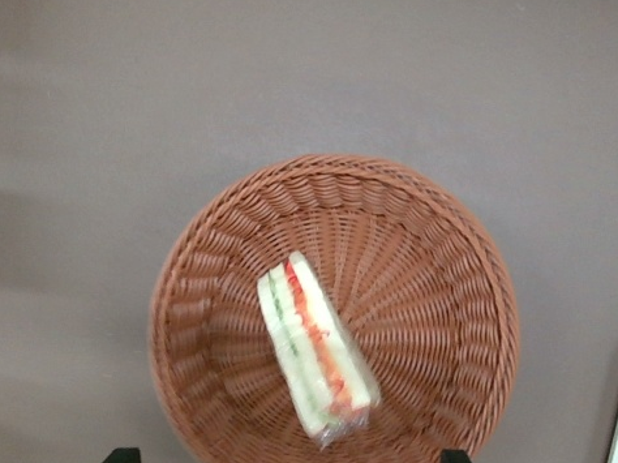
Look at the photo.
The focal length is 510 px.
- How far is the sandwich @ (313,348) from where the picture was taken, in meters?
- 0.362 m
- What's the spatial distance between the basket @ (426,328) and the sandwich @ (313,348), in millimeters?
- 123 mm
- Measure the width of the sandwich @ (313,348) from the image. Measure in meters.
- 0.053 m
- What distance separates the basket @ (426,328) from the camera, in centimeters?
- 43.8 cm
